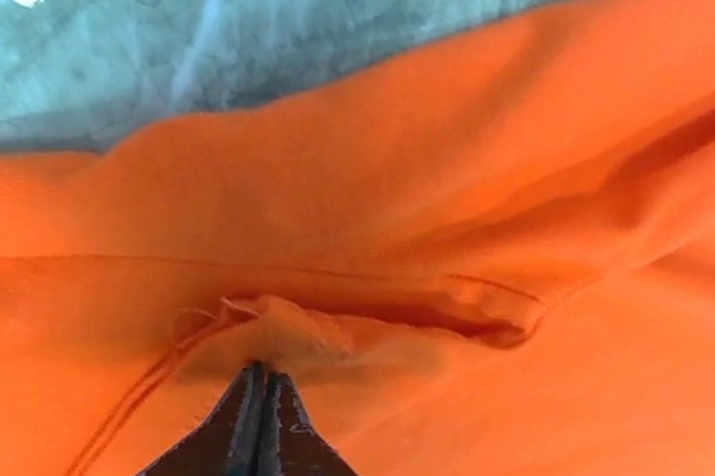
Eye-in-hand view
how far is the orange cloth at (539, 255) off the gripper centerline, left or right?
Close to 6.0 cm right.
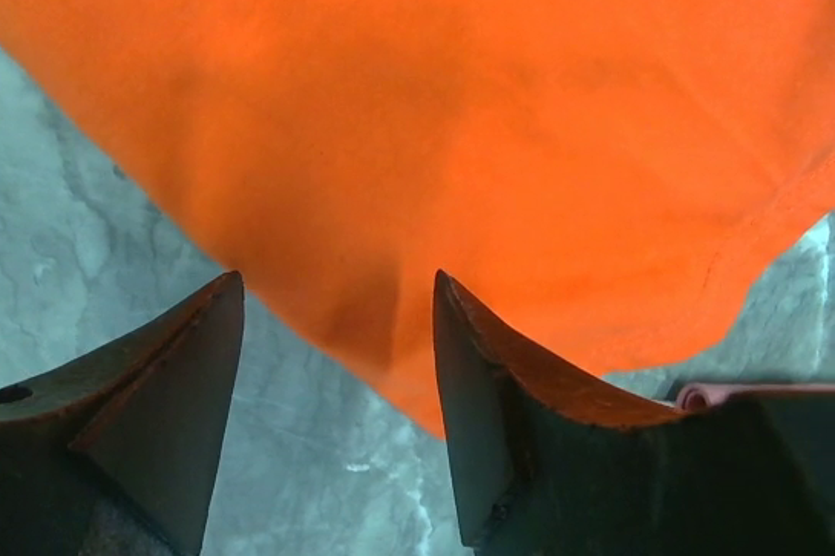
how far is the orange cloth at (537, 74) off the gripper centerline, left or right?
Close to 5.1 cm right.
